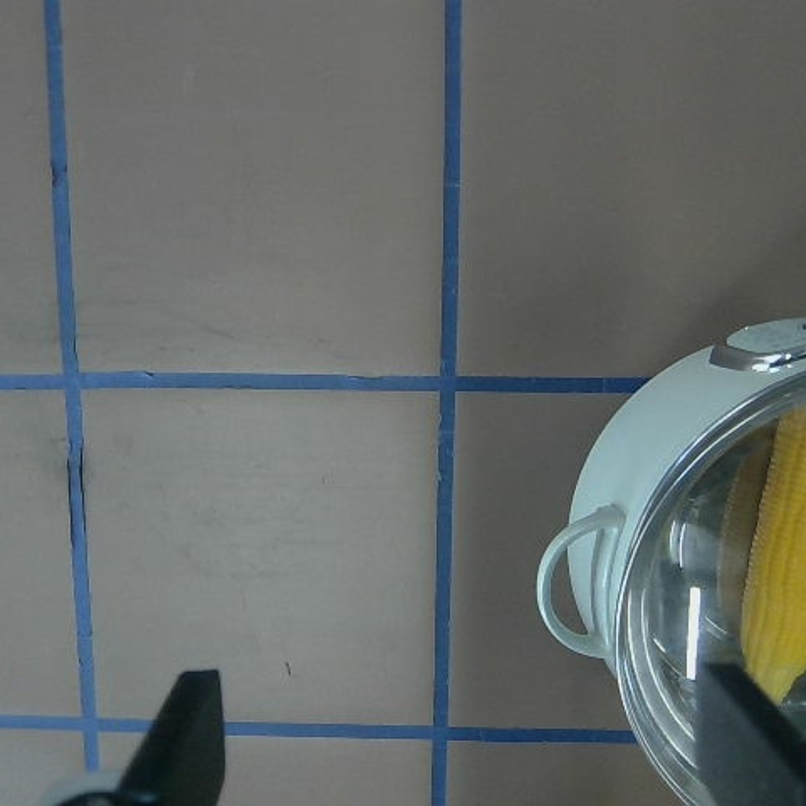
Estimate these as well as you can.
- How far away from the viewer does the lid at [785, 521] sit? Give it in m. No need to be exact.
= 0.41
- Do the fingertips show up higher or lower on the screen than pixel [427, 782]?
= higher
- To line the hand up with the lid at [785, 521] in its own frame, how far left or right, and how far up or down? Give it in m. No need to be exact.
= right by 0.19 and down by 0.03
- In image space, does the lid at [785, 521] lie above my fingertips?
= yes
